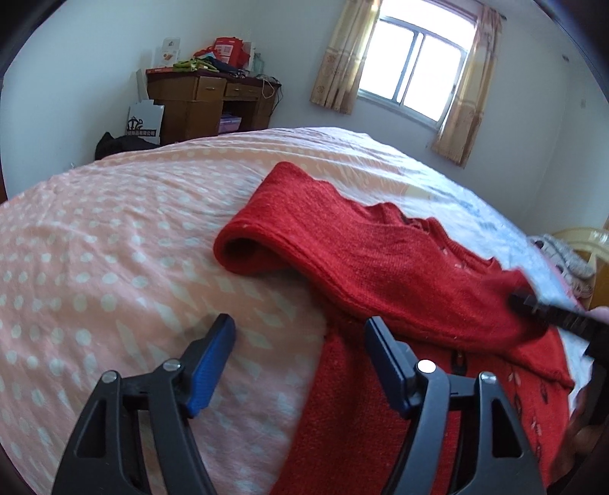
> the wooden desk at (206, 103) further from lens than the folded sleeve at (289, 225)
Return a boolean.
true
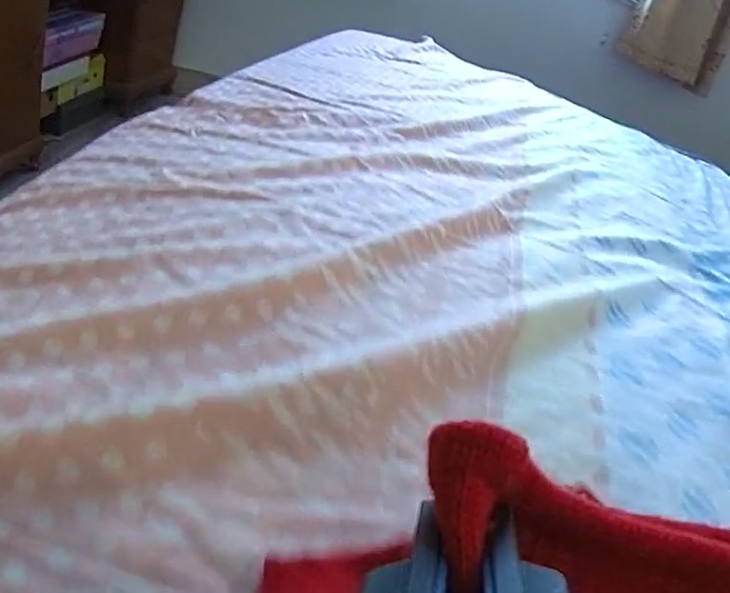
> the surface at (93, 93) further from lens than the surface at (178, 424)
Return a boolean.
true
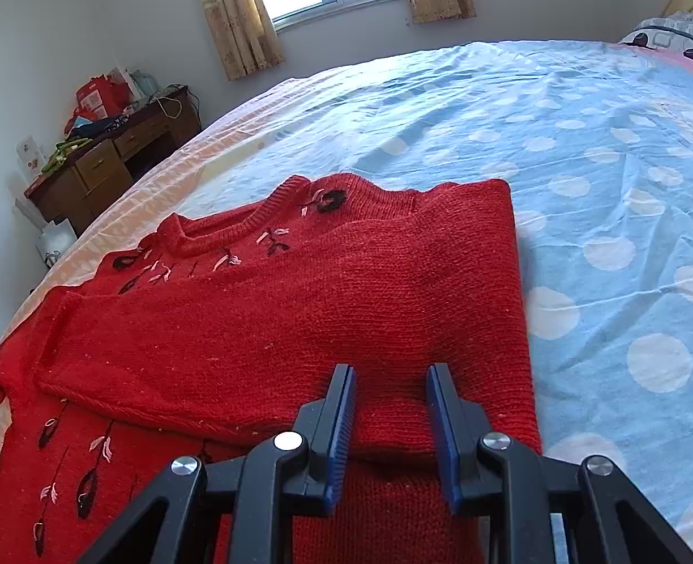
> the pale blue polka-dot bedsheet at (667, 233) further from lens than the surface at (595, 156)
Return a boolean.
false
